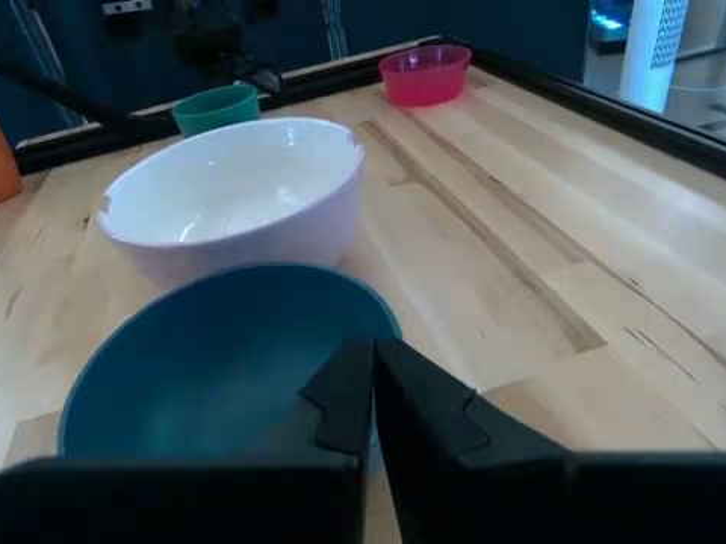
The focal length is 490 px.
The distance between the lens and point (507, 295) is 32.8 centimeters.
The nearer to the camera, of the dark blue bowl at pixel (232, 370) and point (443, 321), is the dark blue bowl at pixel (232, 370).
Point (183, 349) lies at roughly 26.1 centimeters from the camera.
